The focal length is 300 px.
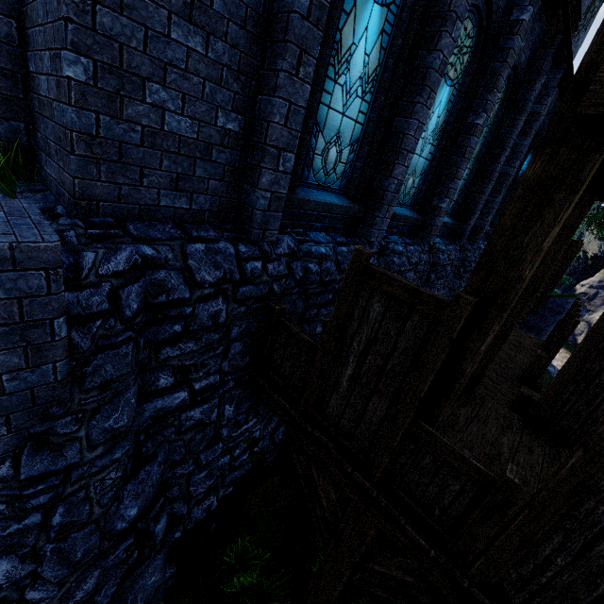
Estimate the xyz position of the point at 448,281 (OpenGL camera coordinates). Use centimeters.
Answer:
(526, 73, -1083)

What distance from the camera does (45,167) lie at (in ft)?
11.2

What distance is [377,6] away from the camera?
4.20 meters

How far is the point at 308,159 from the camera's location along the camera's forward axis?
4586 mm

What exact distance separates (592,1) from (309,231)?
90.2 feet

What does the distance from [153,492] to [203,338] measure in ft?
5.91

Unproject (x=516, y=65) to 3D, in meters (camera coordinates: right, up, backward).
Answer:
(5.51, 6.06, -7.75)

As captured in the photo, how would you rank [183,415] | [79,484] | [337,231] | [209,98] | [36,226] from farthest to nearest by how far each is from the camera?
[337,231]
[183,415]
[209,98]
[79,484]
[36,226]

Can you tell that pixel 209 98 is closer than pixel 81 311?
No

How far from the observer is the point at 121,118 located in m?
2.74

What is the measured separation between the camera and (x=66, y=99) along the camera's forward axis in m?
2.49

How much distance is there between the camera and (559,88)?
32.1 feet

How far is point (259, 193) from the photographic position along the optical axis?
3.69 meters

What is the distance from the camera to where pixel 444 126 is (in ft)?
22.9

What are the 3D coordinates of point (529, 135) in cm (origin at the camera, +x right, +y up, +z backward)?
(778, 569, -1031)

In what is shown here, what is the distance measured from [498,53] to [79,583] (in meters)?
11.1

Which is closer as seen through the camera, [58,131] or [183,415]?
[58,131]

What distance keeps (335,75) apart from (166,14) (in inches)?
94.4

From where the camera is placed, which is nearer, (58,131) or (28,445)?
(28,445)

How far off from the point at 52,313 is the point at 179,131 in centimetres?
217

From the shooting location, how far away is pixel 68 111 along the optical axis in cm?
250

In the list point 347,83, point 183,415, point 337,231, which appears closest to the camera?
point 183,415

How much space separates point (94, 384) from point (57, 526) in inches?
50.4
